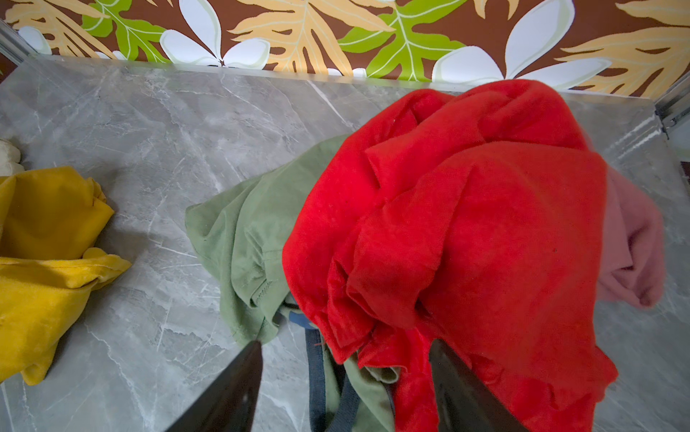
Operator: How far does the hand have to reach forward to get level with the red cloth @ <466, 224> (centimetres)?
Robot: 4.2
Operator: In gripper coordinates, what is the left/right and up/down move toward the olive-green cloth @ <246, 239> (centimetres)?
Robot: left: 8.4 / down: 2.8
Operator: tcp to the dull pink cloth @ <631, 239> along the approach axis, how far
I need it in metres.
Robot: 0.121
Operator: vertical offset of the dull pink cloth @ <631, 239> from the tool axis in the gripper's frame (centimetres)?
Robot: down: 3.0
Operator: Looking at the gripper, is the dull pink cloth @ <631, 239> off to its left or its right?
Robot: right
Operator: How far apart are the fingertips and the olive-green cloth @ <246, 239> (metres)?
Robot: 0.150
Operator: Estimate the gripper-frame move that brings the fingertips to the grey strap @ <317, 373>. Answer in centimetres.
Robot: left: 2.2 / down: 12.6 / forward: 7.0
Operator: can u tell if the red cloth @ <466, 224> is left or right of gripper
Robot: right
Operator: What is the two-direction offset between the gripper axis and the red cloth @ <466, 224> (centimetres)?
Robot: right: 6.2 / up: 3.0
